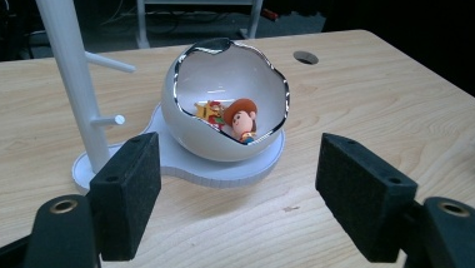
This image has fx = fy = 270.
1. Is the white egg-shaped bowl's width bigger than 0.16 m? Answer yes or no.
no
2. How far is the white egg-shaped bowl from where the picture was taken, in m?
0.328
